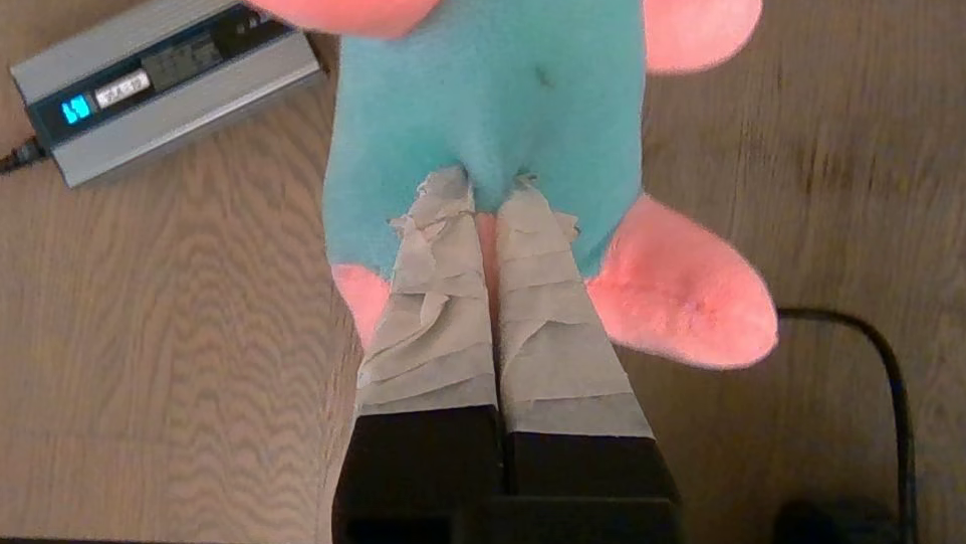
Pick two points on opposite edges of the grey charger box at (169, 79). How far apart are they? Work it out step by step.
Physical size ≈ 10.9 cm
Edges: (135, 6), (196, 137)
Apparent size = √((196 − 135)² + (137 − 6)²) = 145 px
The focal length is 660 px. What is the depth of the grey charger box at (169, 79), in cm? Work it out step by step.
Distance from the camera = focal length × physical size ÷ apparent size = 660 × 10.9 ÷ 145 = 49.6 cm
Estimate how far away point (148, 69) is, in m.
0.502
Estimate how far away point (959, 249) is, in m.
0.578
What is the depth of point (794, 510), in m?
0.588
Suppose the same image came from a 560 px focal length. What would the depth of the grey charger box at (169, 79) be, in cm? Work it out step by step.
Distance from the camera = focal length × physical size ÷ apparent size = 560 × 10.9 ÷ 145 = 42.1 cm
